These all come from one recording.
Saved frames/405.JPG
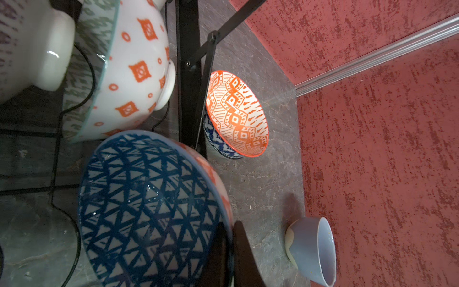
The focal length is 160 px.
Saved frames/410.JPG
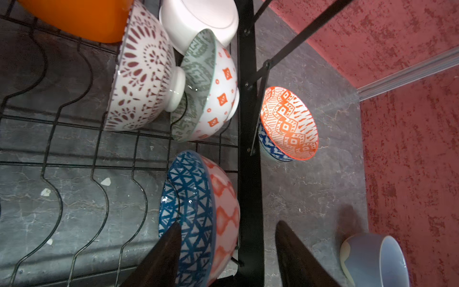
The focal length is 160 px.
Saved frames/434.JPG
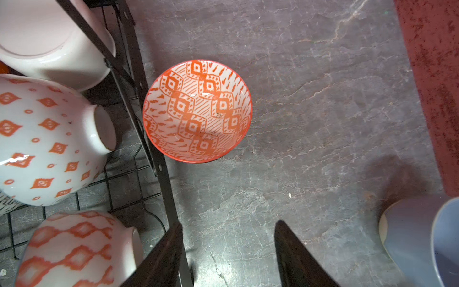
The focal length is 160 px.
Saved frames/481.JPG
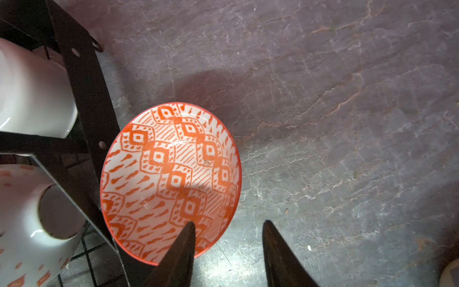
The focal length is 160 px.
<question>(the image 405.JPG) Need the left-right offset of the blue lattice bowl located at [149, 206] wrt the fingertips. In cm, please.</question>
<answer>6.8 cm left</answer>
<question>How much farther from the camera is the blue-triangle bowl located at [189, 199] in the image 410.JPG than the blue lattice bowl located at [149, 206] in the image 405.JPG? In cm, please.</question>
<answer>6.0 cm</answer>
